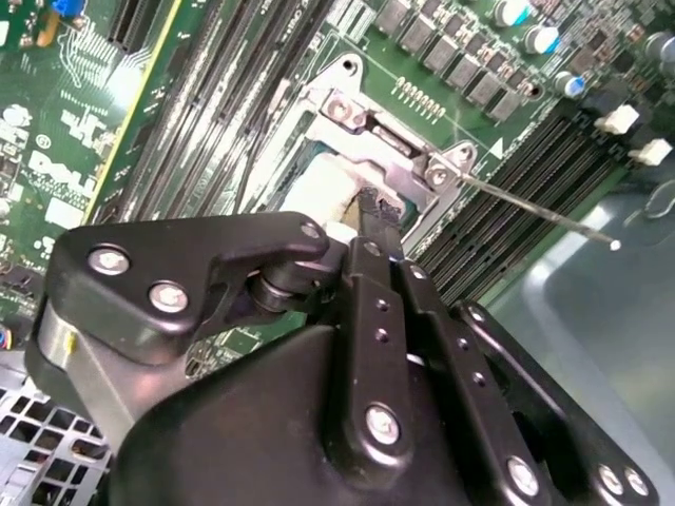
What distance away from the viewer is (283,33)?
140 millimetres

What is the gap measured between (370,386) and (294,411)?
0.013 m

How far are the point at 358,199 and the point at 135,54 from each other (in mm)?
93

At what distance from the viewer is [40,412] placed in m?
0.241

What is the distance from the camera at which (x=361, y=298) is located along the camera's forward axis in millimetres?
91

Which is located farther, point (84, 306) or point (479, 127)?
point (479, 127)

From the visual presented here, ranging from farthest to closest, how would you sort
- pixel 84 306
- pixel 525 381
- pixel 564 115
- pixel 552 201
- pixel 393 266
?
pixel 552 201
pixel 564 115
pixel 393 266
pixel 525 381
pixel 84 306

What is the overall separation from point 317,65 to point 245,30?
0.027 meters

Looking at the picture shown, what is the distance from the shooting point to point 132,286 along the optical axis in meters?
0.067

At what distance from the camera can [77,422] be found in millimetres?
248

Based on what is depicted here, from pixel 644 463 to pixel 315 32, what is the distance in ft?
0.553

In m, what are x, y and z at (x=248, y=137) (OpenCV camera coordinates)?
(-0.033, -0.043, 0.158)

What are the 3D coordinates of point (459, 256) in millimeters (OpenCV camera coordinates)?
(55, 3, 187)

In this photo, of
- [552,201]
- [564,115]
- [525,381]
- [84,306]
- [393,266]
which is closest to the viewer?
[84,306]

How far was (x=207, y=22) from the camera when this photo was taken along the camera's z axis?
0.451ft

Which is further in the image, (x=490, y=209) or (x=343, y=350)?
(x=490, y=209)

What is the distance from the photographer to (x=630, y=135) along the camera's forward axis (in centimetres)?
14.5

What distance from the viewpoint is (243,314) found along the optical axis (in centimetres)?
10.4

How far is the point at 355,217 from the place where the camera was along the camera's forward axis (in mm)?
146

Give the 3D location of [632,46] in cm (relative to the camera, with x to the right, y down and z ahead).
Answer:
(10.4, -7.2, 14.6)

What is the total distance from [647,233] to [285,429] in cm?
16.2

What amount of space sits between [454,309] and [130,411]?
87 millimetres

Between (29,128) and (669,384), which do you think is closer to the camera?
(669,384)
